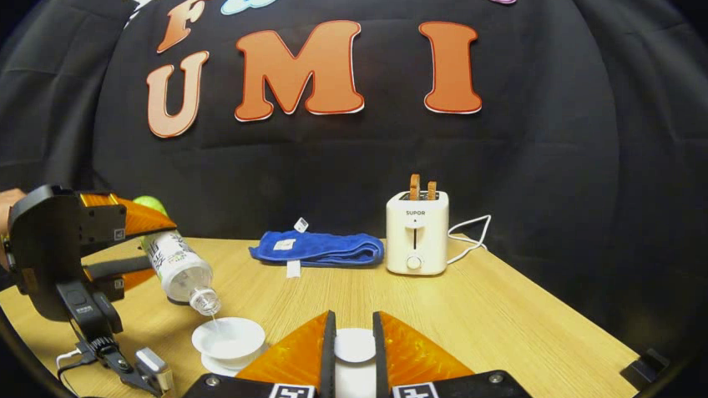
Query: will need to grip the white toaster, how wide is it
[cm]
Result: Probably around 11.4 cm.
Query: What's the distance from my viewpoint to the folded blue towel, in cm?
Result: About 60.2 cm.
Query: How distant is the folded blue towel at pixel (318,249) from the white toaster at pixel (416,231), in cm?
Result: Just about 24.5 cm.
